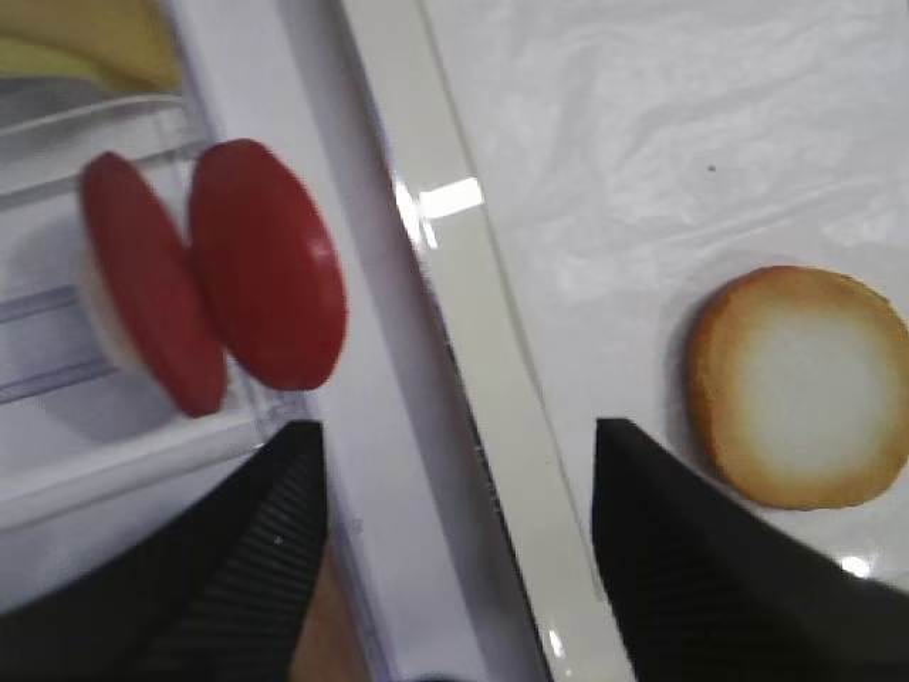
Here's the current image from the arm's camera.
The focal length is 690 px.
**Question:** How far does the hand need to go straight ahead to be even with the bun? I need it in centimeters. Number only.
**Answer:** 14.4

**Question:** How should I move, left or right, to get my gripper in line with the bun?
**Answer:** right

